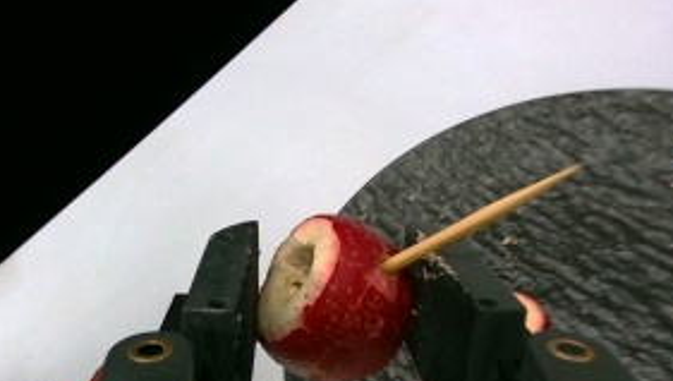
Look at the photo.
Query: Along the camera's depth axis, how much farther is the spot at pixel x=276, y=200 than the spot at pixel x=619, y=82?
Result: 2.4 in
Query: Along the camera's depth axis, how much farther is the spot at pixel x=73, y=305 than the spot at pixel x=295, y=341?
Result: 10.9 in
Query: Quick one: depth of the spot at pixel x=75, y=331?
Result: 13.2 in
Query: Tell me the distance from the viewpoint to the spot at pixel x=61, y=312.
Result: 14.2 in
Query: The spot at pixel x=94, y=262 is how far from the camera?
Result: 15.3 in
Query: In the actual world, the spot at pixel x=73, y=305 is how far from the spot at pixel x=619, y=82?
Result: 14.5 in
